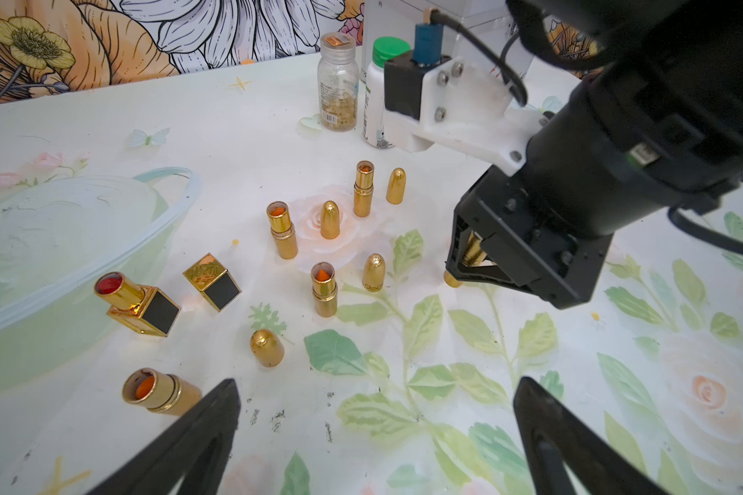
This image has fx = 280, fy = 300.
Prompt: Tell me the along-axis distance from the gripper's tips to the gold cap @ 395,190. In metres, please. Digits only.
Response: 0.233

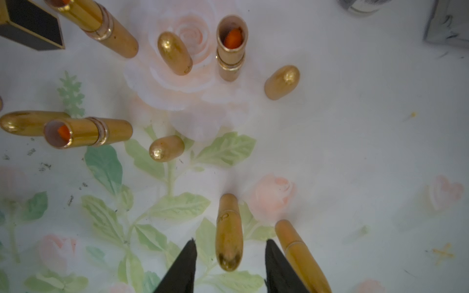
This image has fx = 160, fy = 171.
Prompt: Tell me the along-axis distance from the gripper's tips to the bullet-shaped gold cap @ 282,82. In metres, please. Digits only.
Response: 0.062

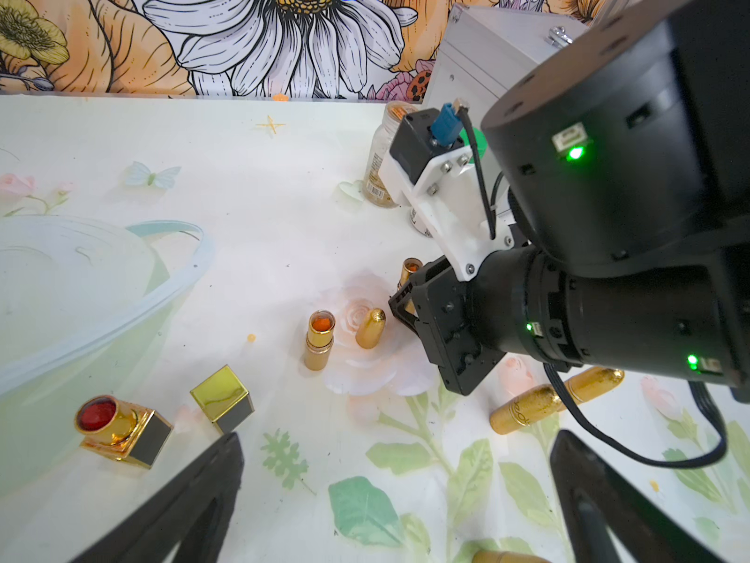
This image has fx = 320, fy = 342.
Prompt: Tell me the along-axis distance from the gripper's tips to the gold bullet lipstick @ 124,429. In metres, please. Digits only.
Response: 0.045

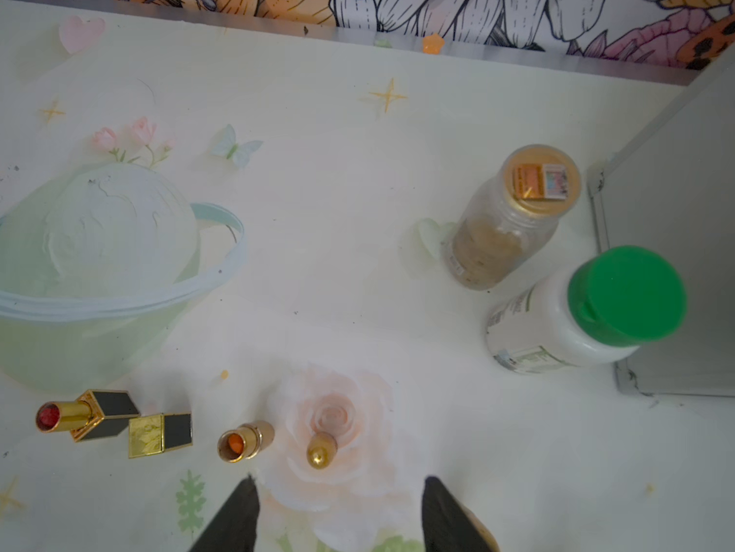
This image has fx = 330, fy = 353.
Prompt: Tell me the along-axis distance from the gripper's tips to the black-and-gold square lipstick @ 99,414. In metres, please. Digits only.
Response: 0.096

